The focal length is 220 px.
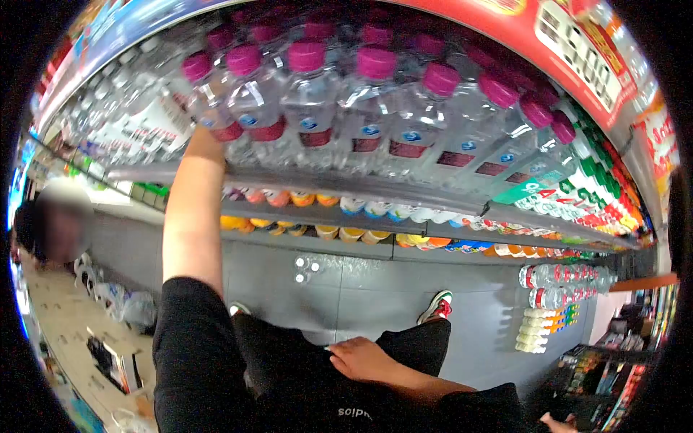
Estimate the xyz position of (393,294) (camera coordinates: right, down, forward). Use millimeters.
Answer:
(241, 373, 1102)

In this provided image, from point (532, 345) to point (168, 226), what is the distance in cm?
176.0

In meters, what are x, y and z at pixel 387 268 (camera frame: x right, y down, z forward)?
(0.204, 0.234, 1.120)

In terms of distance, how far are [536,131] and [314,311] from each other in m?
1.10

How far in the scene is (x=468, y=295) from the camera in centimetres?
116.7

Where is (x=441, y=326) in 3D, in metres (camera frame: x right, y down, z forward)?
(0.315, 0.349, 0.643)

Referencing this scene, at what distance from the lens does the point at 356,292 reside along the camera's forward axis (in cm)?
107.9

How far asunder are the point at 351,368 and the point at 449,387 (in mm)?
195

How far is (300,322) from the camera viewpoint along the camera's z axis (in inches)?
40.04

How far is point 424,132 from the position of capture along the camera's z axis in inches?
7.86

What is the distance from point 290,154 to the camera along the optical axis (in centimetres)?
28.7

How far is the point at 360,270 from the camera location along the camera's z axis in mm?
1104

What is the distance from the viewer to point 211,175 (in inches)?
9.98

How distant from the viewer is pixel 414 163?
0.903 feet

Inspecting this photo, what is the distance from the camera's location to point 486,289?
1.16 m
